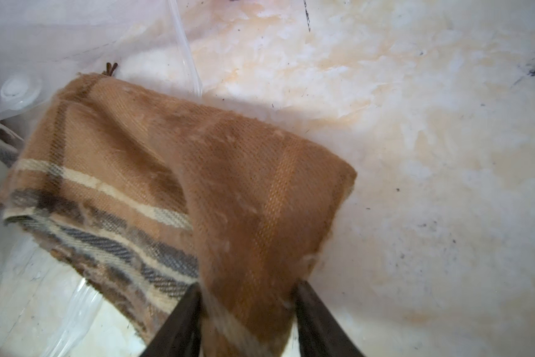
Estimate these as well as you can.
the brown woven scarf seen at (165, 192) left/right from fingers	Left: 4.6cm
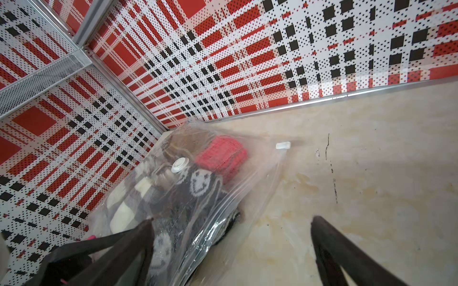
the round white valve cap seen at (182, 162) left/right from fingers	Left: 14.2cm
